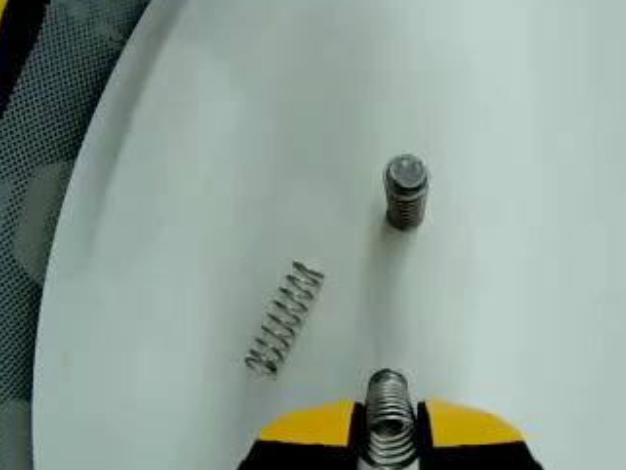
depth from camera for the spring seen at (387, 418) 4.1 in
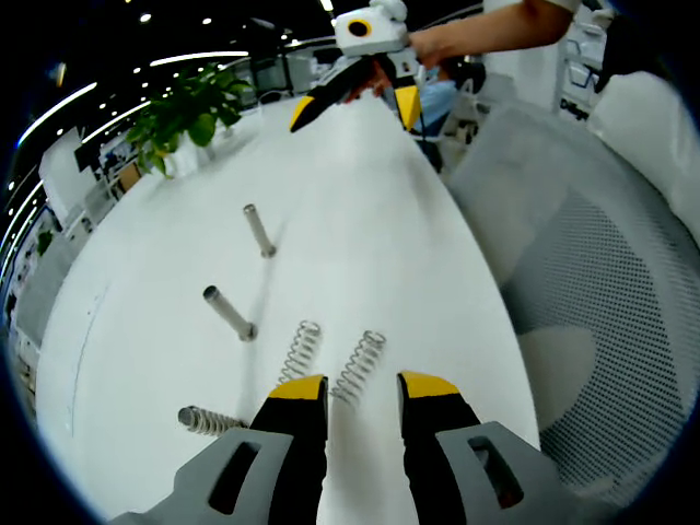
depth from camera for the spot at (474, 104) 57.4 in
